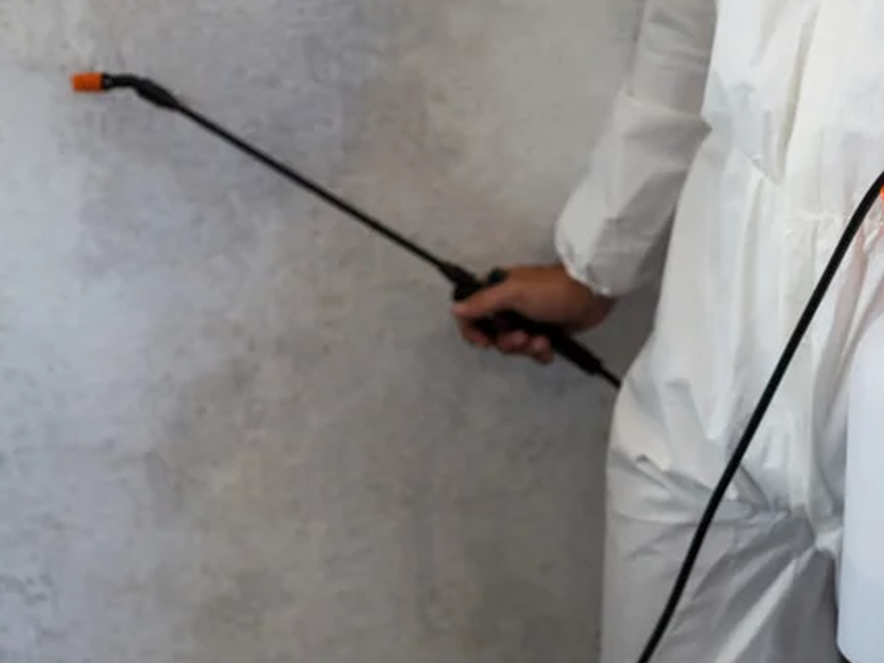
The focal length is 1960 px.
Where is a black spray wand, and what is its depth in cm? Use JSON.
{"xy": [383, 230], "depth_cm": 183.7}
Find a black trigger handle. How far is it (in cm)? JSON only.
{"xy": [527, 325], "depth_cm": 186.9}
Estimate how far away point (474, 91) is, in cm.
185.2
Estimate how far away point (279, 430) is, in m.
1.910
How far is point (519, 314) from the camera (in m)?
1.865
